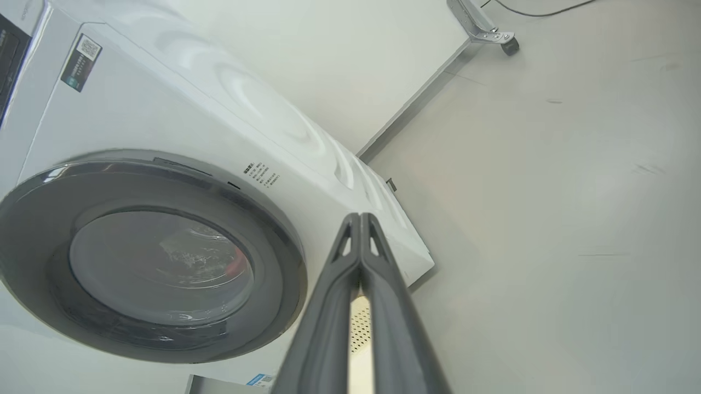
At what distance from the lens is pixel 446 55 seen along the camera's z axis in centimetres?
94.3

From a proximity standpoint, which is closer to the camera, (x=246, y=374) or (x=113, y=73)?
(x=113, y=73)

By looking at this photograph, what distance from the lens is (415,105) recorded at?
1.140 meters

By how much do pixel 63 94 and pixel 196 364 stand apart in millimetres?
596

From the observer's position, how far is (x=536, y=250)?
0.481 metres

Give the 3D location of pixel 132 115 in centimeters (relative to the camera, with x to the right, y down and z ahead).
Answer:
(-28.0, -13.4, 33.9)

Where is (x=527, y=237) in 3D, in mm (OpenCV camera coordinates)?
(342, 37, 508)

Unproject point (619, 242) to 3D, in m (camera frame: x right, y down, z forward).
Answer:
(0.413, 0.037, 0.392)

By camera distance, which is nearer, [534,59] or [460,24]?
[534,59]

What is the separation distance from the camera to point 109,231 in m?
0.440

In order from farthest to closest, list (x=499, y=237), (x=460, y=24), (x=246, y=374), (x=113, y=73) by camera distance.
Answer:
(x=460, y=24) → (x=246, y=374) → (x=499, y=237) → (x=113, y=73)

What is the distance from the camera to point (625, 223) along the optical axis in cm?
39.8

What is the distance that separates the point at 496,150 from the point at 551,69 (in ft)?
0.857

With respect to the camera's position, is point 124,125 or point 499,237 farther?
point 499,237

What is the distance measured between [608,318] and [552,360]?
0.318 feet

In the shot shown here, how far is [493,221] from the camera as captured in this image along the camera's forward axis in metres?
0.582

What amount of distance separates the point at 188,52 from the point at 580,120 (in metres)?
0.754

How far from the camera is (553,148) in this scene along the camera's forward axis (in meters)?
0.557

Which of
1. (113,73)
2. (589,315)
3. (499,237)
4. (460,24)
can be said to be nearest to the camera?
(113,73)

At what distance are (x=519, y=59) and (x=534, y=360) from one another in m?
0.827

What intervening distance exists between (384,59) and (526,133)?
1.771ft

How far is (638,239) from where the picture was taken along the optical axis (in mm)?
375

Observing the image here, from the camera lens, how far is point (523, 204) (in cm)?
54.8
